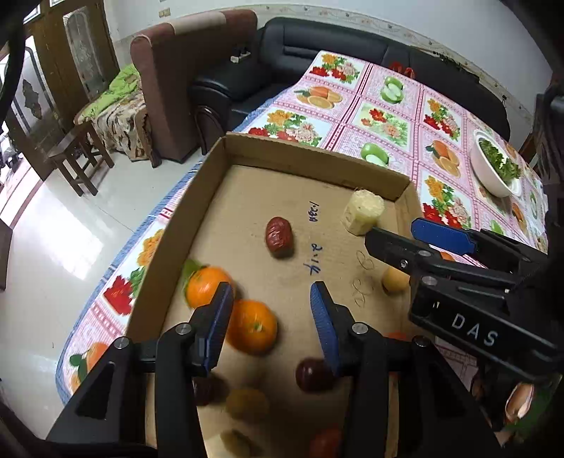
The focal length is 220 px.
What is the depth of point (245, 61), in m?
1.08
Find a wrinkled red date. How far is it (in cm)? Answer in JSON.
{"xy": [279, 237], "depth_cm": 16.6}
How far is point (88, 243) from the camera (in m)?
1.06
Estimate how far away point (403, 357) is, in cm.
6.2
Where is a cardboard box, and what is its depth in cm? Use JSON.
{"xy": [249, 180], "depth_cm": 21.9}
